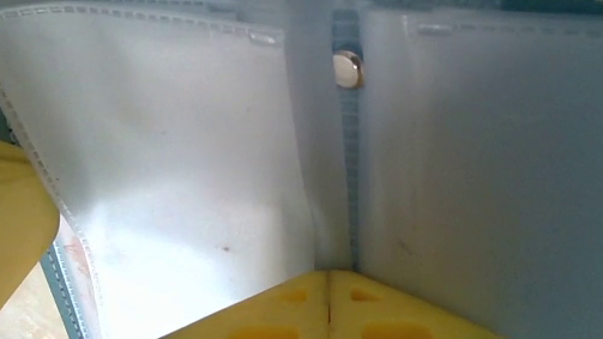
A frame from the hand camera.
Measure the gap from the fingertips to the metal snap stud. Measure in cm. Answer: 4.8 cm
